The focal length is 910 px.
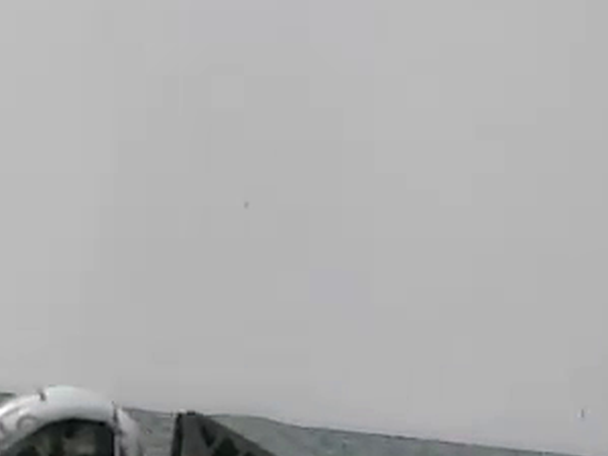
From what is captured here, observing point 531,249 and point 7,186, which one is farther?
point 531,249

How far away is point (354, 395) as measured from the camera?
24.74 inches

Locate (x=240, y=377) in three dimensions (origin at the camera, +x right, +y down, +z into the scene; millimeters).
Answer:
(-42, 99, 603)

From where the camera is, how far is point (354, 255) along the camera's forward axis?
1.922 ft

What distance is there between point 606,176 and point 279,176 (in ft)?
0.703

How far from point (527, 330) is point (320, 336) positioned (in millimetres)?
145

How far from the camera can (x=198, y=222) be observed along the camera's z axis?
0.555 m

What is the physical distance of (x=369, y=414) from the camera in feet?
2.087

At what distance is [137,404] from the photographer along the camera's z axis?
59.1 cm

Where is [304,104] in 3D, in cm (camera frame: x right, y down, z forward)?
(0.0, -7.2, 54.1)

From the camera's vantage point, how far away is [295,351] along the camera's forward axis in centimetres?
60.5

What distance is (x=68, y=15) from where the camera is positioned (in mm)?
489

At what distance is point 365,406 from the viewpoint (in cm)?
63.3

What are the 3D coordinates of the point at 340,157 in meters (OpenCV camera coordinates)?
(0.022, -0.043, 0.559)

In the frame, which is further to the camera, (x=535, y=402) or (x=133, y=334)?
(x=535, y=402)

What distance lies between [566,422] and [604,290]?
0.342 feet

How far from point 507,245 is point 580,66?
0.120 m

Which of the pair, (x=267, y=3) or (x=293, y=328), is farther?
(x=293, y=328)

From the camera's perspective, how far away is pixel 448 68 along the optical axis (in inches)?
21.81

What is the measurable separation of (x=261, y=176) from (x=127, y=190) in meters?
0.081

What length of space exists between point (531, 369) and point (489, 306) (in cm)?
6.4
